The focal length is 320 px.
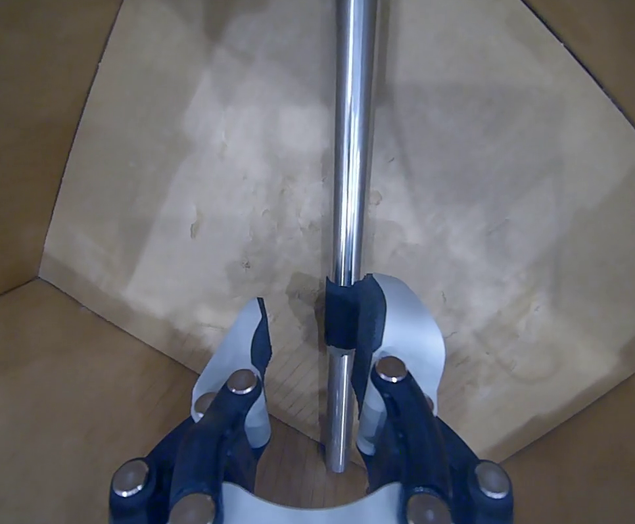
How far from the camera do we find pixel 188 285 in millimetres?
169

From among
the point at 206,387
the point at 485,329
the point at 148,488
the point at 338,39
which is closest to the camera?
the point at 148,488

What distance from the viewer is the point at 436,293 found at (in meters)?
0.158

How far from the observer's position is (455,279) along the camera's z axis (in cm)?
15.4

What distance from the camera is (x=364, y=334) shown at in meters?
0.106

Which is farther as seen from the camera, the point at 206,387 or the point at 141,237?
the point at 141,237

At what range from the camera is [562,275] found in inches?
5.82

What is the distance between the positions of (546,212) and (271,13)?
0.466 ft

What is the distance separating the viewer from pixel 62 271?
175 millimetres

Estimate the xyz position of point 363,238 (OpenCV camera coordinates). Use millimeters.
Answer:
(21, -9, 153)

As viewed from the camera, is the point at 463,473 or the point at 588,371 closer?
the point at 463,473

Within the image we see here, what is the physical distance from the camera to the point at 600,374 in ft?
0.535

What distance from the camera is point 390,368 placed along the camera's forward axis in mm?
85

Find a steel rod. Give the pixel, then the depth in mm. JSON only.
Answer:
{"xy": [353, 135], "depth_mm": 126}

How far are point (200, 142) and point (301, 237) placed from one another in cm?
6.1

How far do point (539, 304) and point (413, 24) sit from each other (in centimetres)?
13.8

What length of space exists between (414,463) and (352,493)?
156 millimetres

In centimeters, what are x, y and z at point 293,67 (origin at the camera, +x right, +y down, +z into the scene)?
(-1.0, -7.7, 13.2)
